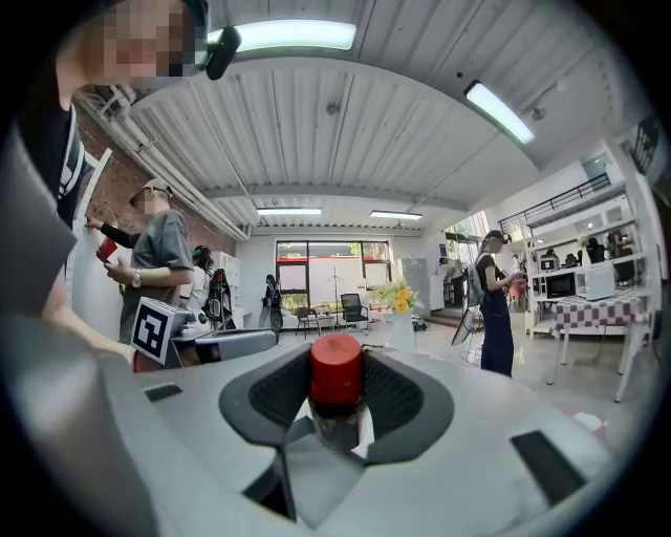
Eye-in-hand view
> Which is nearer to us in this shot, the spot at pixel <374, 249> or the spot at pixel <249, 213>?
The spot at pixel <249, 213>.
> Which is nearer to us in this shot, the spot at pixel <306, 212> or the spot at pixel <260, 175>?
The spot at pixel <260, 175>.
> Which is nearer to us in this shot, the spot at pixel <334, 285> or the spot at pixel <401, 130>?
The spot at pixel <401, 130>.
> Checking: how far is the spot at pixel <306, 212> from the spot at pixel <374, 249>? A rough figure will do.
267 centimeters.
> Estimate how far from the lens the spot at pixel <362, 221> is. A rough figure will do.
441 centimeters.
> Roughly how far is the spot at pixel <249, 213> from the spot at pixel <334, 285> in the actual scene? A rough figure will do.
300 centimeters.
